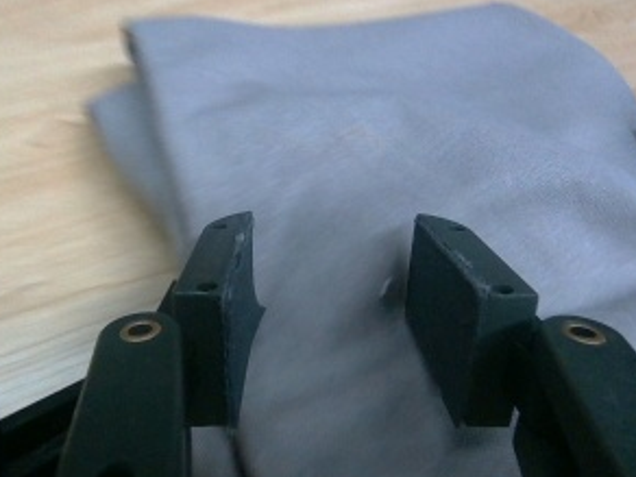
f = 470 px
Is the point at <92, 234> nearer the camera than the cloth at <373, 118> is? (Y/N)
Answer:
Y.
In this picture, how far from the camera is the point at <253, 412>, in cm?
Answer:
9
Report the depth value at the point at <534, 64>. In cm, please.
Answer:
21
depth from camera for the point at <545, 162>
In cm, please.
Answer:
15
